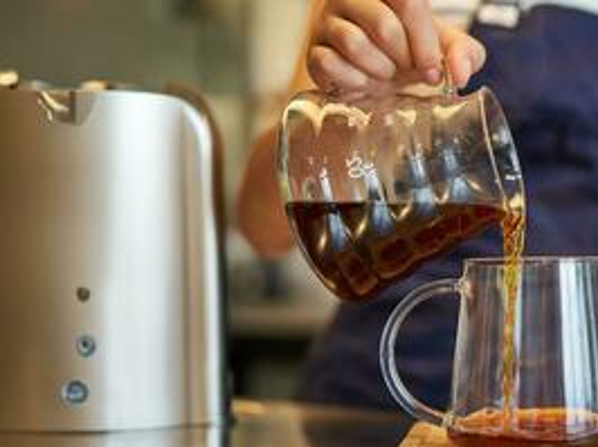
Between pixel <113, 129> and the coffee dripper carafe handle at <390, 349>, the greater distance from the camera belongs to pixel <113, 129>.
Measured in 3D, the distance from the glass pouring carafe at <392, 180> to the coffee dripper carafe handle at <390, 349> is 9.5 centimeters.
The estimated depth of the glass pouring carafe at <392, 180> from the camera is 108.0 centimeters.
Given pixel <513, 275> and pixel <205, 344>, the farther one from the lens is pixel <205, 344>.
